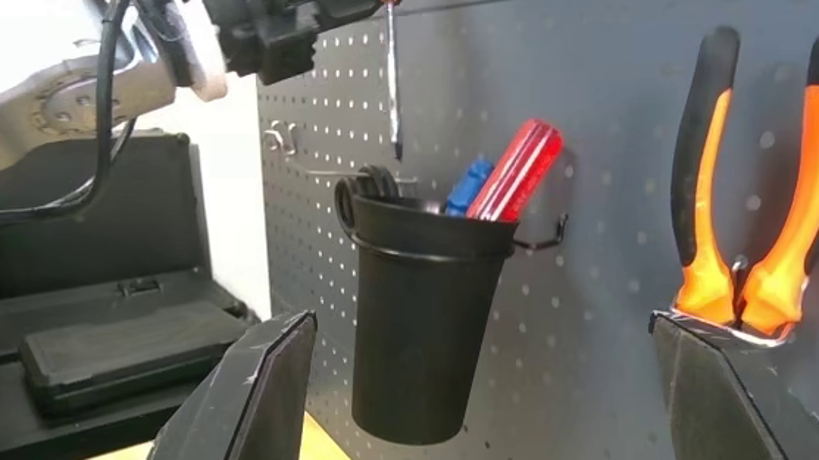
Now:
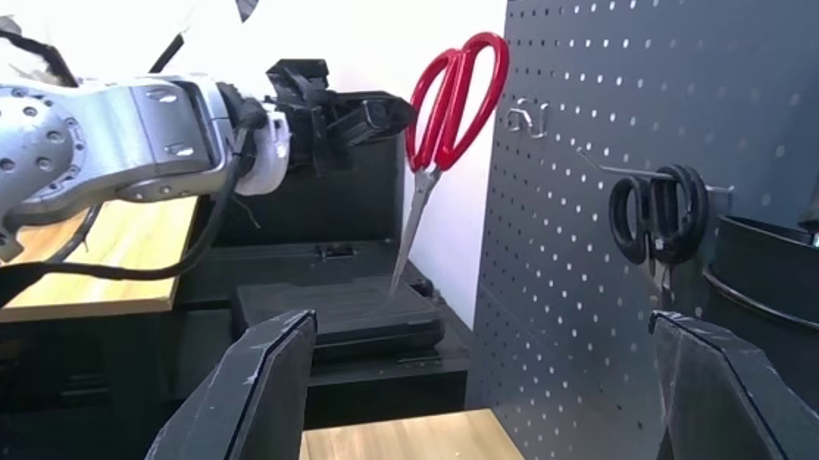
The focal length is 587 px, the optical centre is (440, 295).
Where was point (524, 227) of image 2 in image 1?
[302, 234]
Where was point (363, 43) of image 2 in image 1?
hidden
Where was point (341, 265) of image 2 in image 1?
[147, 300]
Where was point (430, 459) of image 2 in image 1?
hidden
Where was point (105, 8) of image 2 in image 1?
out of view
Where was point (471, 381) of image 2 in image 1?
hidden
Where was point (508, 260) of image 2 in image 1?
[294, 266]
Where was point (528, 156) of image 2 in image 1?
[297, 173]
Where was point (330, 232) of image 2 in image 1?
[131, 269]
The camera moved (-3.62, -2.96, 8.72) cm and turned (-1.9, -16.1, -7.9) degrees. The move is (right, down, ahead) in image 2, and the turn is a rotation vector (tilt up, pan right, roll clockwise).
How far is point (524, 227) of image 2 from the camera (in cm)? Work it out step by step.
In image 1: (302, 234)
Lens distortion: small
Corrected for the turn = (302, 234) rotated by (1.9, 16.1, 7.9) degrees = (479, 209)
Parallax in x = 479 - 524 = -45 px
Pixels from centre = 479 - 440 = 39 px
Depth = (focal length * move right - pixels from centre * move ahead) / parallax = (587 * (-3.62) - 39 * 8.72) / (-45) = (-2124.94 - 340.08) / (-45) = -2465.02 / (-45) = 54.8 cm
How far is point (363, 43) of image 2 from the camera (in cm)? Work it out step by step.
In image 1: hidden, so can't triangulate
Depth by eye: about 141.3 cm
